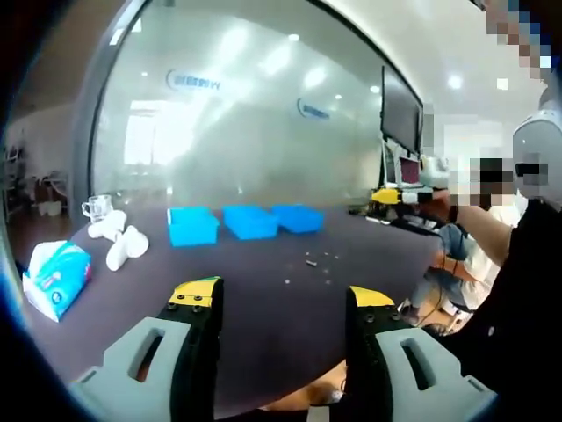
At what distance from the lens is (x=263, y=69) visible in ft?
2.321

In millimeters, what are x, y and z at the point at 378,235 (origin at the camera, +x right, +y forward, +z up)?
(319, 577, -110)

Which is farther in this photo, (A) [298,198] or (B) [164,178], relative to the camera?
(A) [298,198]

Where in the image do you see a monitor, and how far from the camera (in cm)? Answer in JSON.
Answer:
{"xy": [399, 114], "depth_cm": 79.5}

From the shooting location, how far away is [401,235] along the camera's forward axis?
58.5 centimetres

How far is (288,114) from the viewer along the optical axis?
84.2cm

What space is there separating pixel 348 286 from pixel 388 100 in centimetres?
85.7

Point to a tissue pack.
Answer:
(54, 277)

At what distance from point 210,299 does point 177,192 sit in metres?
0.683

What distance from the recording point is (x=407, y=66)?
54.69 inches

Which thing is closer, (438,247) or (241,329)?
(241,329)

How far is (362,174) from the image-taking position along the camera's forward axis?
1.284 metres

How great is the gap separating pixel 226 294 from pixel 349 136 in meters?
1.179

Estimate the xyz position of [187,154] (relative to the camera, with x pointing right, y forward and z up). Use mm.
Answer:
(-379, 630, 188)

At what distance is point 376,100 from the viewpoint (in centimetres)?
125.1

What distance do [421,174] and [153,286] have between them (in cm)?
53.5

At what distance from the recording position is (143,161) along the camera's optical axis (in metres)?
0.533

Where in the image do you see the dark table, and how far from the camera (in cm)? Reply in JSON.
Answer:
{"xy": [263, 316], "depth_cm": 20.4}

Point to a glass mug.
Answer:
[98, 207]

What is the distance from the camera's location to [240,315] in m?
0.201

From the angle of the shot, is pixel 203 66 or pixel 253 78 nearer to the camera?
pixel 203 66
